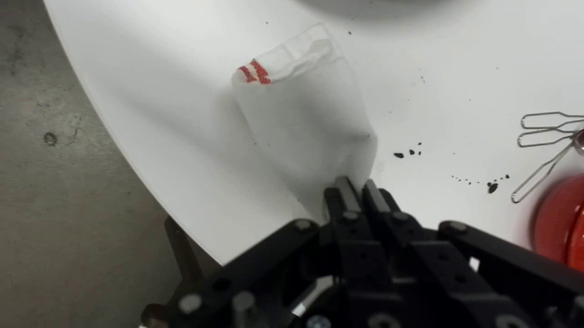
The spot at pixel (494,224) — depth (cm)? 38.6
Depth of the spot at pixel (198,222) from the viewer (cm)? 28.0
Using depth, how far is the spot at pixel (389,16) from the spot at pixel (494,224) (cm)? 26.6
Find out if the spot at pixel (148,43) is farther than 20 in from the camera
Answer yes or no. No.
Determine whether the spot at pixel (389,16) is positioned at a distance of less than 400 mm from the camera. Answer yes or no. Yes.
